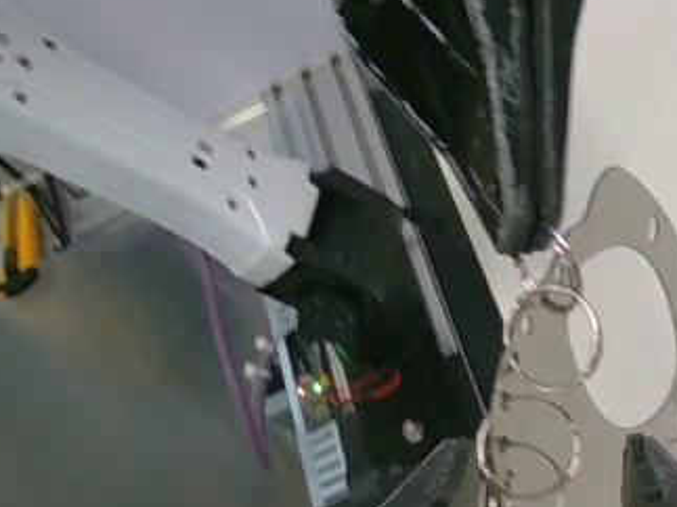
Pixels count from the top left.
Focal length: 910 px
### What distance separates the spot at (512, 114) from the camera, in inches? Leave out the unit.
7.4

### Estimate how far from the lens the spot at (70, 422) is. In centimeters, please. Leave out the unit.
75.0

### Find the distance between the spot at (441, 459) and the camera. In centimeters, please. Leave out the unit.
12.7

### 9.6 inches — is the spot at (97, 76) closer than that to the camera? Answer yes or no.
no

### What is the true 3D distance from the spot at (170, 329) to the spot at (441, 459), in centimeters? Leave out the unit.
64.6

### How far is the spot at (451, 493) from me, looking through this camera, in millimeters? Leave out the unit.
113

